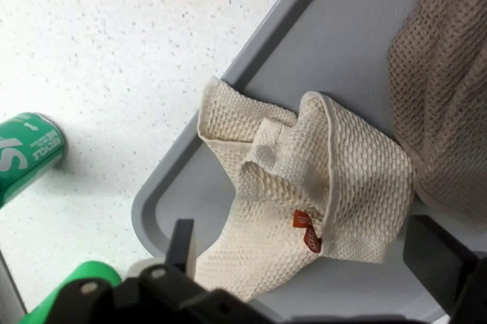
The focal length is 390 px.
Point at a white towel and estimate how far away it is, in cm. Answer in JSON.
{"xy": [362, 176], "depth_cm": 28.8}
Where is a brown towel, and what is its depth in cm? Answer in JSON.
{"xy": [486, 107], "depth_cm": 23.7}
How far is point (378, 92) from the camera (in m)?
0.307
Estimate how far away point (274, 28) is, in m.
0.284
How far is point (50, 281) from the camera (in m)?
0.484
